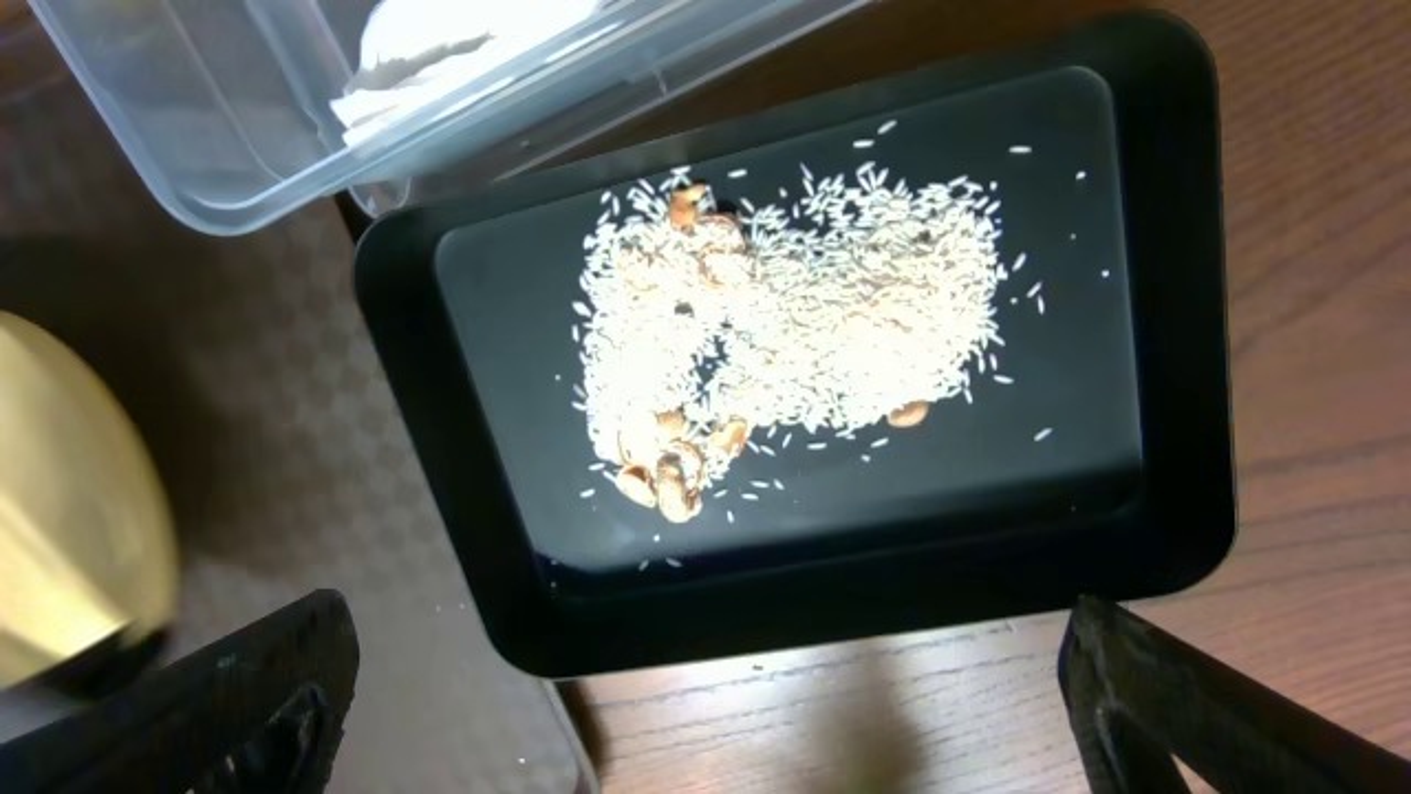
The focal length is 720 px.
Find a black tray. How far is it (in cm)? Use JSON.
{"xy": [986, 521], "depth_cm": 28.5}
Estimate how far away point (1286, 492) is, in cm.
27.0
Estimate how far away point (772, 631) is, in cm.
27.9
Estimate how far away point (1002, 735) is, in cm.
31.9
